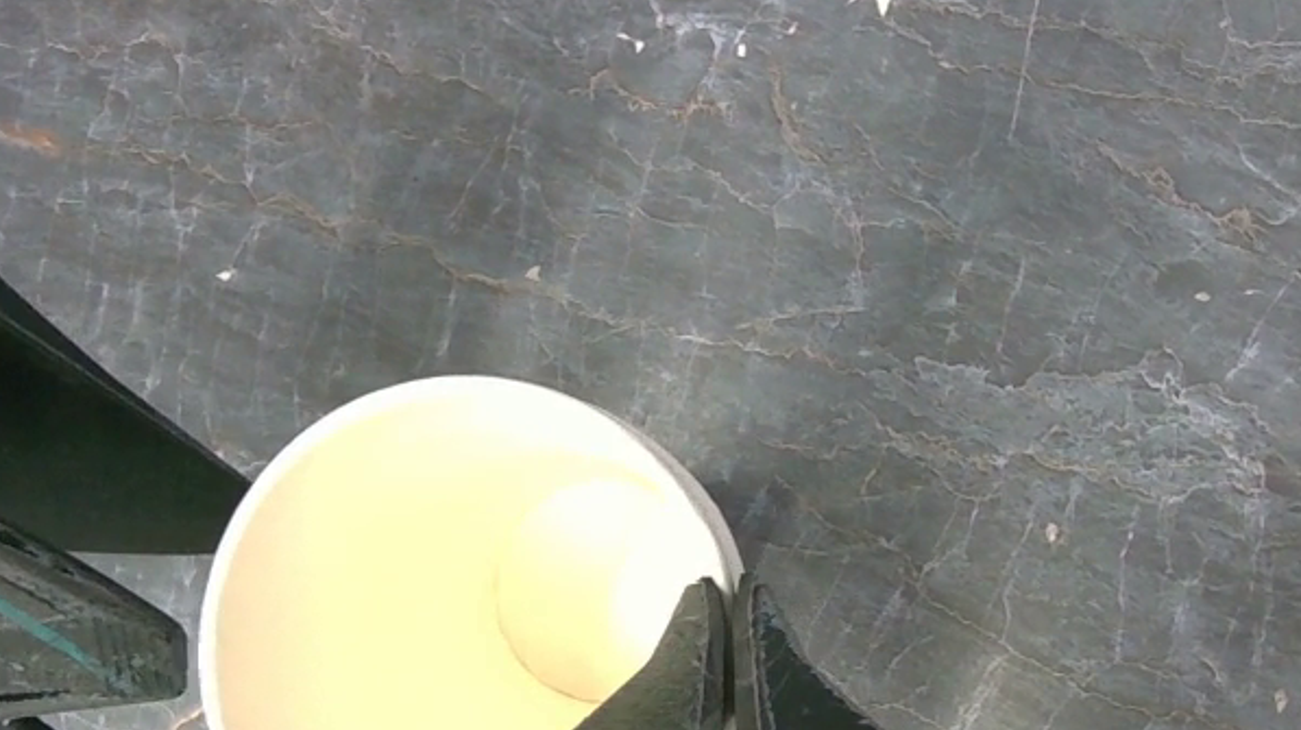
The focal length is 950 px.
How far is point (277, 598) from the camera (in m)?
0.15
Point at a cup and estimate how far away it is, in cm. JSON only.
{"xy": [473, 537], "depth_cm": 18.6}
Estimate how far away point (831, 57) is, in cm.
27.0
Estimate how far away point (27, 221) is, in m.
0.32
